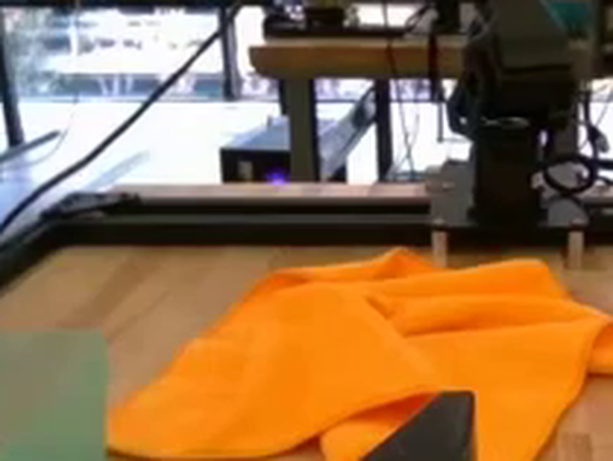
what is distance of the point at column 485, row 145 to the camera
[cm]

74.1

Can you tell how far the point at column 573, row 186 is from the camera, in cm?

76.6

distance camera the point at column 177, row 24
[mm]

4119

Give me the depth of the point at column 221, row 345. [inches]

22.5

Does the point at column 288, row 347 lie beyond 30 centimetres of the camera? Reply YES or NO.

YES

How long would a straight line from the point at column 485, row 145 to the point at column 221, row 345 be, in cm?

28.8

